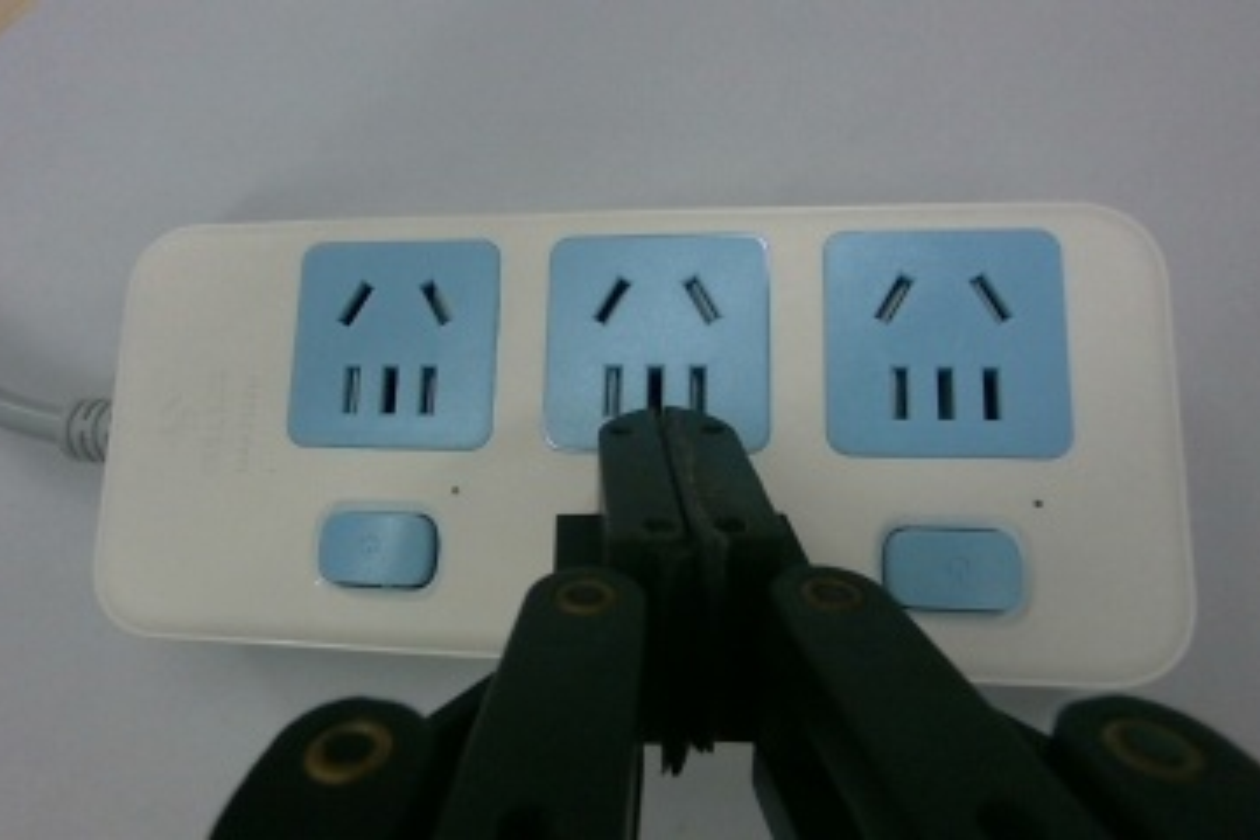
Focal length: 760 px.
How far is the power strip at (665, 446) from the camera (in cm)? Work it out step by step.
True size ≈ 16.4 cm
Endpoints: (113, 446), (1181, 446)
Apparent size = 1181 - 113 = 1068 px
Depth = focal length * true size / apparent size = 760 * 16.4 / 1068 = 11.7 cm
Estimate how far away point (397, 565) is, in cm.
11.5
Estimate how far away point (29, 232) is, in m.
0.171
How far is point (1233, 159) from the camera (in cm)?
14.3
